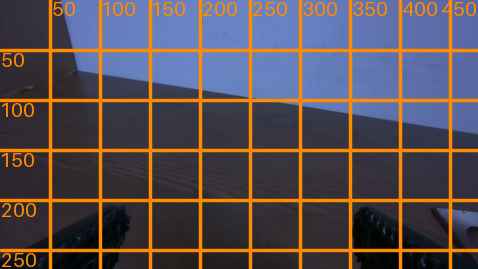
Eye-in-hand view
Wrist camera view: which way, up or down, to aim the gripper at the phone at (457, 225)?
Down.

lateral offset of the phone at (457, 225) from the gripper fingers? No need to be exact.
11 inches to the right.

